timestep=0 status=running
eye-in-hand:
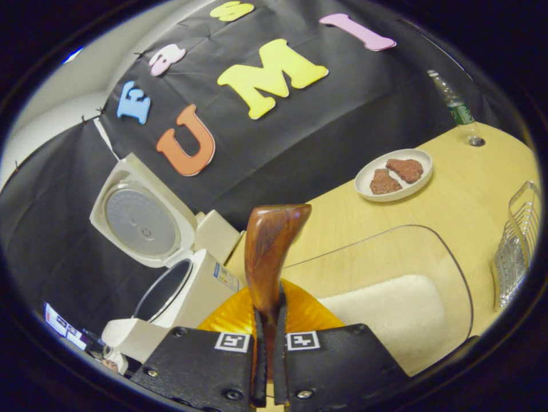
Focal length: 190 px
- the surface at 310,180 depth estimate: 63.9 cm
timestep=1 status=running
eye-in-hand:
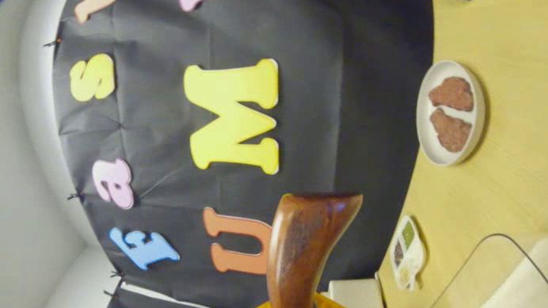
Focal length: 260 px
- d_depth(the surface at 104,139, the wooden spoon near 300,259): 74.5 cm
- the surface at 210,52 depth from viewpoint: 64.5 cm
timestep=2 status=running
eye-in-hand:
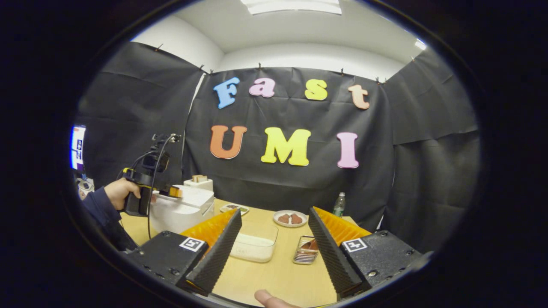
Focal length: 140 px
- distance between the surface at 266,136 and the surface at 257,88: 49.7 cm
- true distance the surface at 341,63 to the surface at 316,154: 118.2 cm
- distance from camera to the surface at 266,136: 101.5 cm
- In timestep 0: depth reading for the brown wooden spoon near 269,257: 8.1 cm
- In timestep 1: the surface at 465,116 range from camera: 33.4 cm
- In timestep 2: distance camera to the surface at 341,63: 101.4 cm
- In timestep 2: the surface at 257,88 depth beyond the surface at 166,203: 72.0 cm
